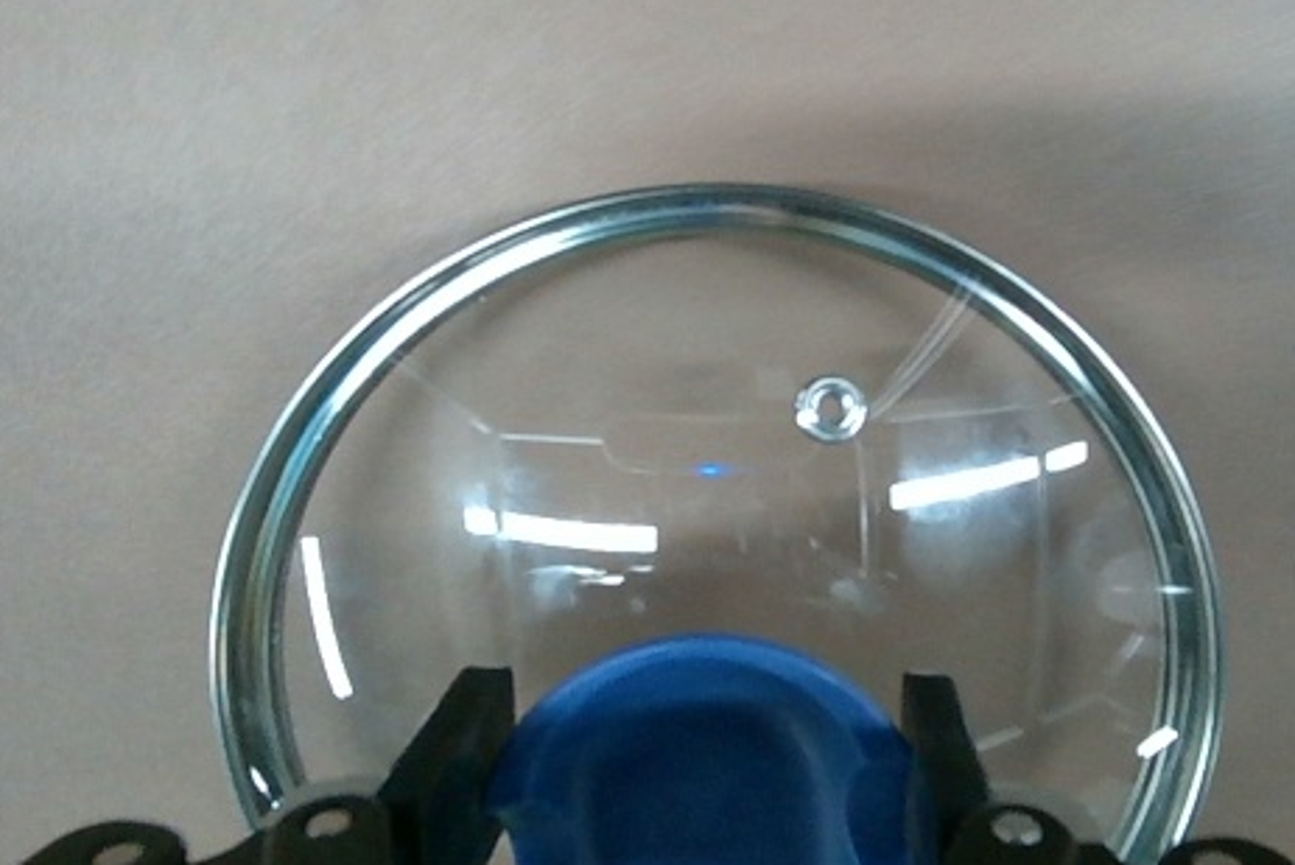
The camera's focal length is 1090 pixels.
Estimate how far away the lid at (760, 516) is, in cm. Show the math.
Physical span ≈ 16.7 cm
Edges: (245, 490), (1203, 539)
Span in the image = √((1203 − 245)² + (539 − 490)²) = 959 px
Distance = focal length × physical span ÷ span in the image = 1090 × 16.7 ÷ 959 = 19.0 cm
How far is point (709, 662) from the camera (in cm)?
14.1
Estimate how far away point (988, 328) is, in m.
0.192
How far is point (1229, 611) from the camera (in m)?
0.214
